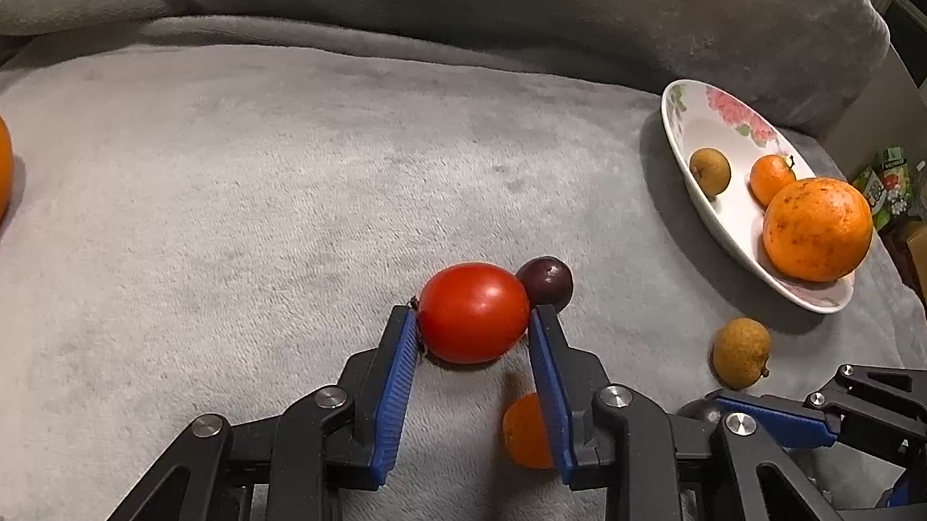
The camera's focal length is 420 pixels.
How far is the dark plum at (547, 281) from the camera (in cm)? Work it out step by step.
Actual span: about 2.0 cm
Edge pixels: (536, 258), (561, 310)
Span in the image = sqrt((561 - 536)^2 + (310 - 258)^2) = 58 px
Distance from the camera = focal length * actual span / span in the image = 420 * 2.0 / 58 = 14.5 cm
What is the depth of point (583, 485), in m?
0.066
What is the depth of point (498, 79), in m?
0.232
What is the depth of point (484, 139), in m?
0.196
